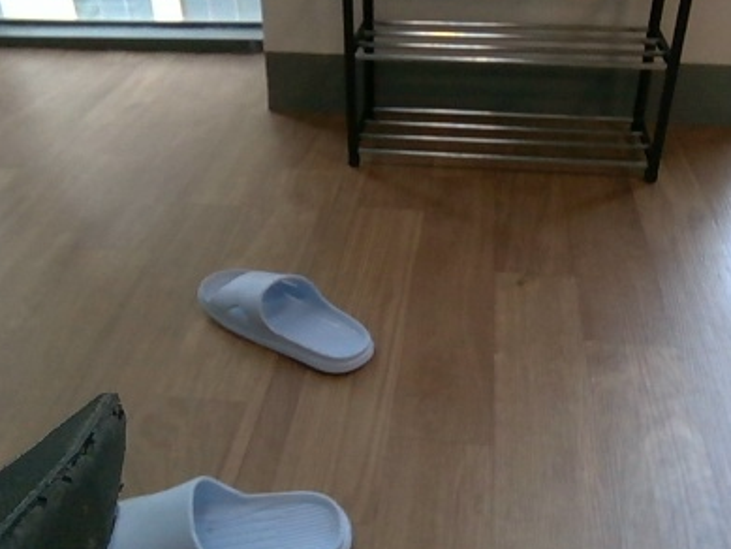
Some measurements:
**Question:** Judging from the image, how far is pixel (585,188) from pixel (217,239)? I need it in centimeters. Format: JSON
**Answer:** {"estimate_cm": 60.8}

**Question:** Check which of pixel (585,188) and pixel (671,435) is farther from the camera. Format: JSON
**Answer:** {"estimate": "pixel (585,188)"}

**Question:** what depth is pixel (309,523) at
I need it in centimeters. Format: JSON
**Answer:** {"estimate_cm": 67.8}

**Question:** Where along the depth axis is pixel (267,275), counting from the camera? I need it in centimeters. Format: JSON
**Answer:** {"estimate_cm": 91.1}

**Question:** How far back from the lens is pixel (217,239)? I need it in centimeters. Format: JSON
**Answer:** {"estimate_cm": 112.4}

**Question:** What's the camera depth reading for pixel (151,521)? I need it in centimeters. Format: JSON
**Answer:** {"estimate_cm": 64.0}

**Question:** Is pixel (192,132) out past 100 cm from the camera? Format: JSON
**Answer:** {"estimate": true}

